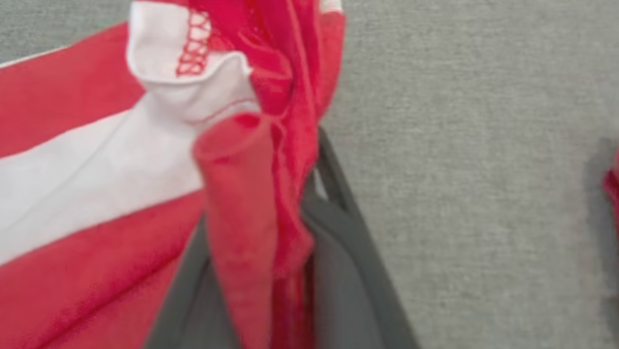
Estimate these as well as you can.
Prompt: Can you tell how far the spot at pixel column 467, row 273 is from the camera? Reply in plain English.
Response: The depth of the spot at pixel column 467, row 273 is 6.1 inches.

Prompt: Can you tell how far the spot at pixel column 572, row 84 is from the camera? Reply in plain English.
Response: The depth of the spot at pixel column 572, row 84 is 7.3 inches.

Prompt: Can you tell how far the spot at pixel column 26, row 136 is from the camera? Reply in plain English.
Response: The depth of the spot at pixel column 26, row 136 is 6.2 inches.

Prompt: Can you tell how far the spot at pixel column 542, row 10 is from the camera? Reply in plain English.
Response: The depth of the spot at pixel column 542, row 10 is 7.9 inches.

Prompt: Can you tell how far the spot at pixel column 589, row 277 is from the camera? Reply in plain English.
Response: The depth of the spot at pixel column 589, row 277 is 6.2 inches.

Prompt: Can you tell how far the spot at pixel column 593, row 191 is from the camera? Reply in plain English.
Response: The depth of the spot at pixel column 593, row 191 is 6.7 inches.

